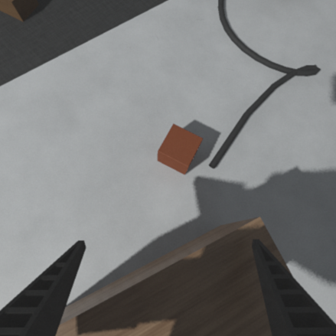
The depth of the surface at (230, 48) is 255 mm.
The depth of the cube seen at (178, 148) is 196 mm.
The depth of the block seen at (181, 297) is 118 mm.
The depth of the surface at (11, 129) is 222 mm.
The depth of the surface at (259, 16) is 268 mm.
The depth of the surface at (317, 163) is 227 mm.
